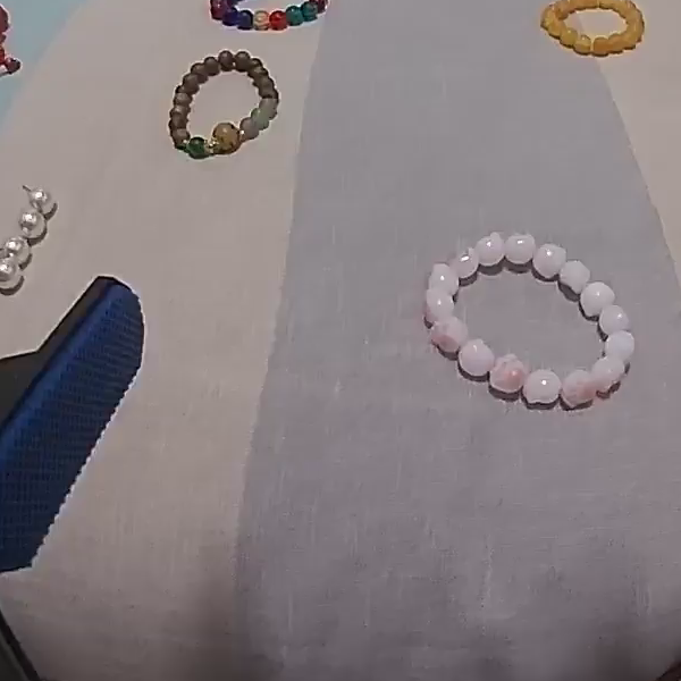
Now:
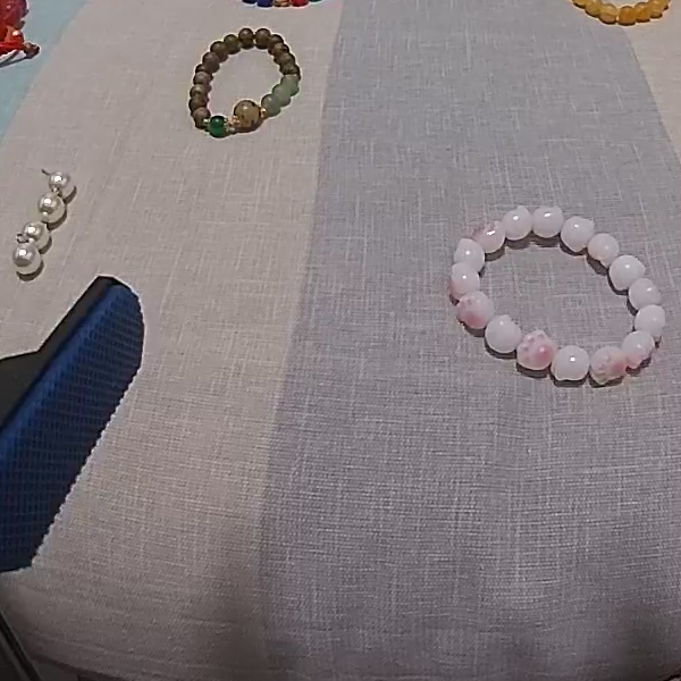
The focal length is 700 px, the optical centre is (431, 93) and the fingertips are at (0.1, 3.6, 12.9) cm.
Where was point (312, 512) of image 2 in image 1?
[288, 531]
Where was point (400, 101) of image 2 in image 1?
[375, 130]
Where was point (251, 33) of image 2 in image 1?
[230, 56]
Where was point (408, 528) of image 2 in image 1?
[381, 548]
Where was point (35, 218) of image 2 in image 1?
[16, 233]
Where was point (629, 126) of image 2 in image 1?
[600, 157]
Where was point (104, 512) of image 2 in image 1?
[83, 530]
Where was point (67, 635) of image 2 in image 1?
[44, 648]
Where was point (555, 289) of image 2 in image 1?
[527, 315]
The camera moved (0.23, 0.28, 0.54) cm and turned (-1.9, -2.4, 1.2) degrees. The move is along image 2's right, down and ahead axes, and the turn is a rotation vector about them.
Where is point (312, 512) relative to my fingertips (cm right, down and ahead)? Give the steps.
Same point in image 1: (288, 531)
Lens distortion: too large to triangulate
Estimated depth: about 17.0 cm
Right of the camera: about -3.3 cm
Down from the camera: about 11.8 cm
From the fingertips = (right, down, depth) - fingertips = (-3.3, 11.8, 17.0) - (0.1, 3.6, 12.9) = (-3.4, 8.2, 4.1) cm
Is that point where the fingertips would close? no
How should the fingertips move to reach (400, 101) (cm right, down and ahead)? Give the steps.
Same point in image 1: (375, 130)
Lens distortion: small
Without the rotation = (375, 130) rotated by (1.9, 2.4, -1.2) degrees = (405, 108)
Parallax in y = 108 - 101 = 7 px, too small to triangulate
Estimated depth: about 31.2 cm
Right of the camera = (x - centre x) * depth / focal length = (400 - 431) * 31.2 / 700 = -1.4 cm
Down from the camera = (y - centre y) * depth / focal length = (101 - 93) * 31.2 / 700 = 0.4 cm
From the fingertips = (right, down, depth) - fingertips = (-1.4, 0.4, 31.2) - (0.1, 3.6, 12.9) = (-1.5, -3.2, 18.3) cm
Is that point where the fingertips would close? no
